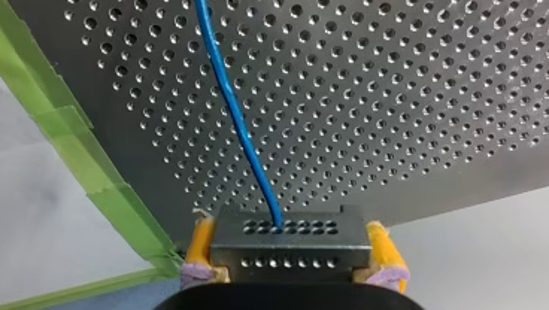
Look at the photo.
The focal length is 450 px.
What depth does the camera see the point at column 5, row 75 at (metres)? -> Somewhere near 0.350 metres.
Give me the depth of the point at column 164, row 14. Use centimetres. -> 32.5 centimetres, roughly.
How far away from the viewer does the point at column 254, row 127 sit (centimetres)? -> Approximately 38.9 centimetres.
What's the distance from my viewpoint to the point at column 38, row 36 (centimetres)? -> About 33.1 centimetres.
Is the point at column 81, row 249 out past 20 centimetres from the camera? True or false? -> True
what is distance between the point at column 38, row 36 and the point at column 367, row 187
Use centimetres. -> roughly 30.6 centimetres
